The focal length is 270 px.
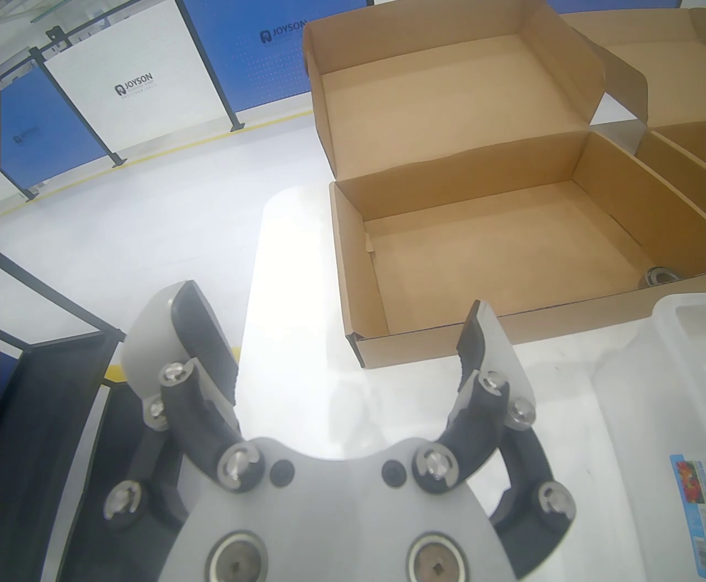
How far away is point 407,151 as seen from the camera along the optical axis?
1.037 ft

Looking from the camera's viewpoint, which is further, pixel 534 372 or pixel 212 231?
pixel 212 231

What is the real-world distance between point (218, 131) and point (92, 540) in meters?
3.24

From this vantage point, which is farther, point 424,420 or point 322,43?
point 322,43

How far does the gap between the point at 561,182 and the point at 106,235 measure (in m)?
2.69

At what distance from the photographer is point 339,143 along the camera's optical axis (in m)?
0.34

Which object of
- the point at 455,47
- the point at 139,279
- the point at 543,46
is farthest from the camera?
the point at 139,279

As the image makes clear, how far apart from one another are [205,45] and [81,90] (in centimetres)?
133.8

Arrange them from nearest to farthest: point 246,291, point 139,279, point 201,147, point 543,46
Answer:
point 543,46
point 246,291
point 139,279
point 201,147

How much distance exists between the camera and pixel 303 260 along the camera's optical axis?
0.35 metres

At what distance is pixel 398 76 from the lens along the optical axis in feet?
1.17

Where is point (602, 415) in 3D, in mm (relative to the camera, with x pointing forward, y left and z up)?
(189, -204, -94)

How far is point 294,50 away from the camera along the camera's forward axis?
2168 millimetres

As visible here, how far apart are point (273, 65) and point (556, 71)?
9.068ft

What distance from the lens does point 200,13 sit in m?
1.89

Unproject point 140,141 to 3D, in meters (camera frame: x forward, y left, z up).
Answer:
(2.762, 2.190, 1.680)

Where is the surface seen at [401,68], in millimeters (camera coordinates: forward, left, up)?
(361, -89, 322)

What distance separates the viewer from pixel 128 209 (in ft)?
7.05

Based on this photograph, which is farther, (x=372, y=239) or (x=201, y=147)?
(x=201, y=147)

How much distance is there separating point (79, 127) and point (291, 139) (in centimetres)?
236.0

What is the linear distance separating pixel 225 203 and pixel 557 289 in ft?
6.64

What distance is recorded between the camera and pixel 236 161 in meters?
2.25

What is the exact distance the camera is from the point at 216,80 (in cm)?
232.2
